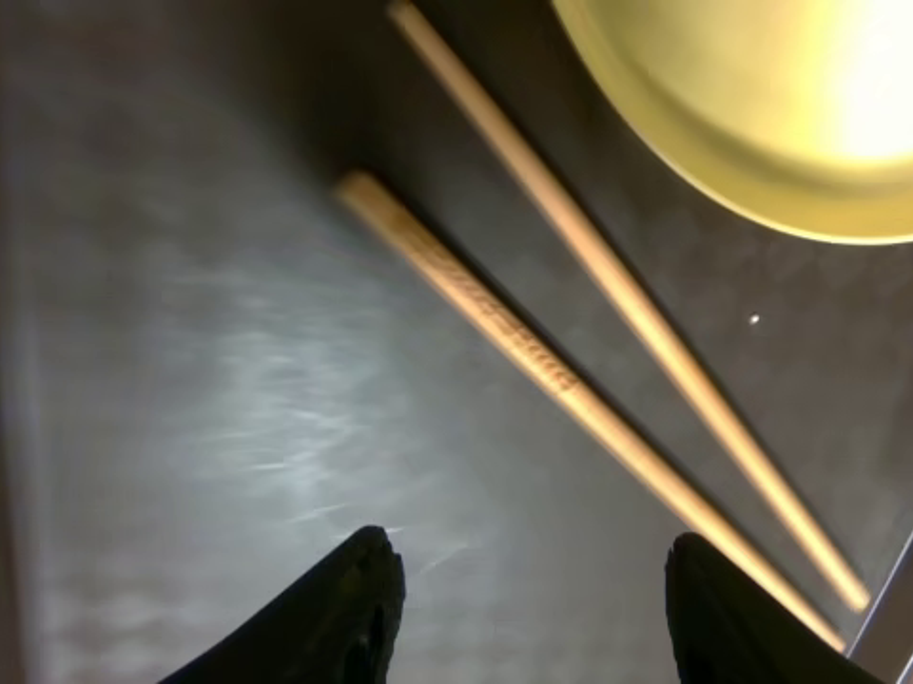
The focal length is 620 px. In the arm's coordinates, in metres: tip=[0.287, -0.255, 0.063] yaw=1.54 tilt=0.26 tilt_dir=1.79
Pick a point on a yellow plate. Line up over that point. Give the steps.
Yellow plate: at (872, 120)
Where the gripper would land: (462, 378)
Gap right in the picture: about 0.101 m
Gap up in the picture: about 0.062 m
Picture right, in the arm's axes = (cos(yaw), sin(yaw)) = (cos(1.54), sin(1.54)) = (0.031, 1.000)
Picture up, in the arm's axes = (-sin(yaw), cos(yaw)) = (-1.000, 0.031)
Move = gap right * picture right + gap up * picture up = 0.101 * (0.031, 1.000) + 0.062 * (-1.000, 0.031) = (-0.059, 0.103) m
Target = tip + move = (0.287, -0.255) + (-0.059, 0.103) = (0.228, -0.152) m
Length of the move = sqrt((-0.059)^2 + 0.103^2) = 0.119 m
Lined up already (within 0.02 m)? 0.119 >= 0.02, so no
